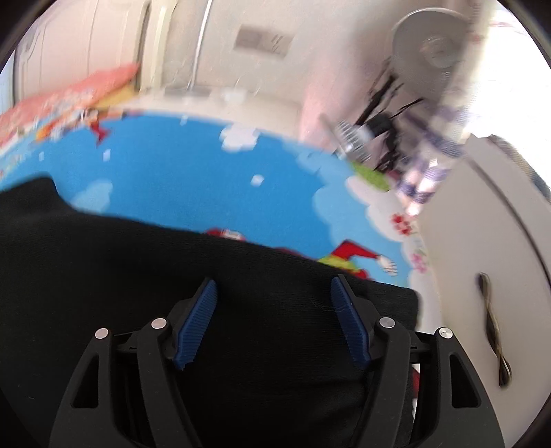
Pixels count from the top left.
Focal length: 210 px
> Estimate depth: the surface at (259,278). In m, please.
0.118
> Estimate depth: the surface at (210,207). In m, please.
0.185
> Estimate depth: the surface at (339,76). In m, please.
0.527
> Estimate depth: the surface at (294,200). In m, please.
0.223
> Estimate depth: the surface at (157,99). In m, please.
0.437
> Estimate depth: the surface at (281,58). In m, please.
0.506
